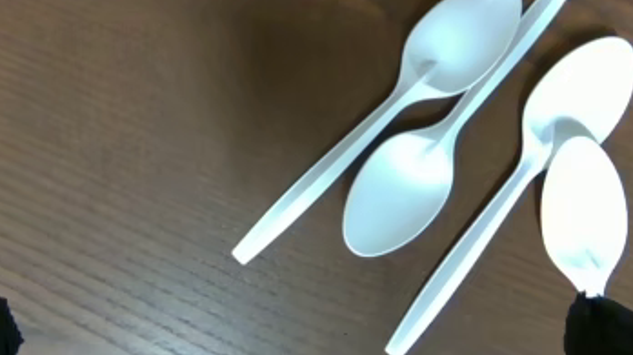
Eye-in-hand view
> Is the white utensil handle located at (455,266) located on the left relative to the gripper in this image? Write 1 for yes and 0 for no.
0
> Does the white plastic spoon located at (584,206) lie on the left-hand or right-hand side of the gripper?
right
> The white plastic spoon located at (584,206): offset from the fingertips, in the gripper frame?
0.129 m right, then 0.072 m down, then 0.139 m forward
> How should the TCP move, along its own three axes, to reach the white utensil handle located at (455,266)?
0.075 m right, then 0.098 m down, then 0.131 m forward
